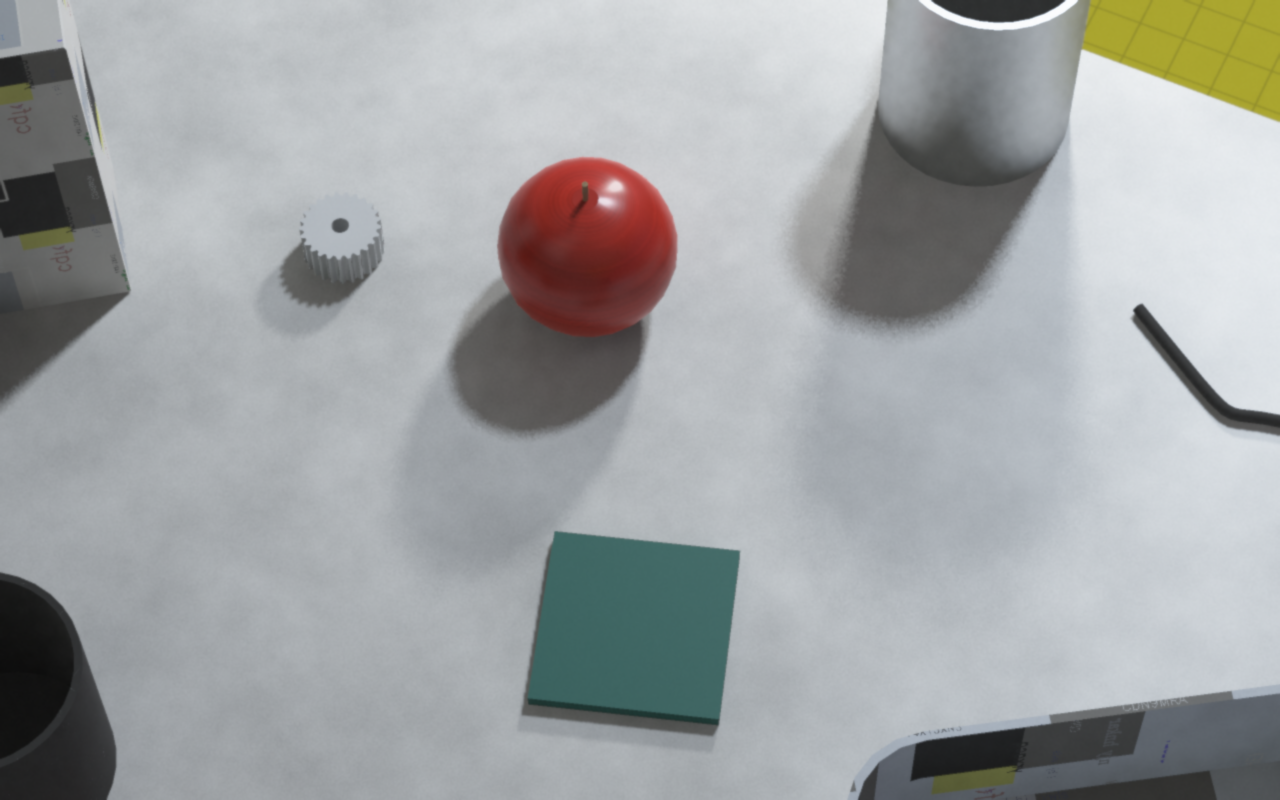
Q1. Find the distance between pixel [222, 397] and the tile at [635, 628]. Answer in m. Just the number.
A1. 0.20

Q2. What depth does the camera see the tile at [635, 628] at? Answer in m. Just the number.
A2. 1.23

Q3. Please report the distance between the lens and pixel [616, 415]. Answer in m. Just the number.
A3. 1.28

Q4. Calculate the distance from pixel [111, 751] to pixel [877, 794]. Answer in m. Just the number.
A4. 0.29

